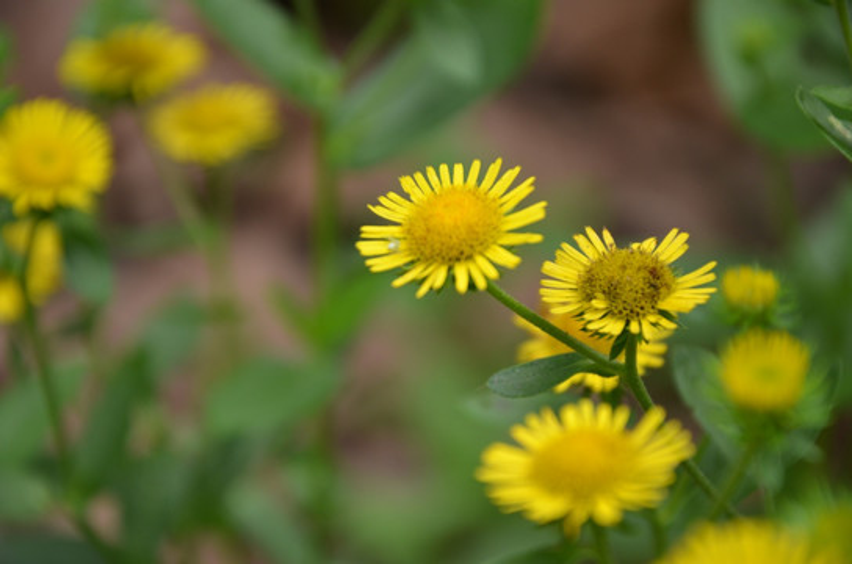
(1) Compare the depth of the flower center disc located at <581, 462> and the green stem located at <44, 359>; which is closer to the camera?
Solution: flower center disc
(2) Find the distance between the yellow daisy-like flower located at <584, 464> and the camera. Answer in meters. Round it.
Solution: 0.21
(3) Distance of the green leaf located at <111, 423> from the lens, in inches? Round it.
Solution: 13
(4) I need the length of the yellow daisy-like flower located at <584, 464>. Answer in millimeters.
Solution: 30
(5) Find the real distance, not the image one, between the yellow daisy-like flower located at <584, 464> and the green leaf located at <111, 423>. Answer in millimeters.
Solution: 145
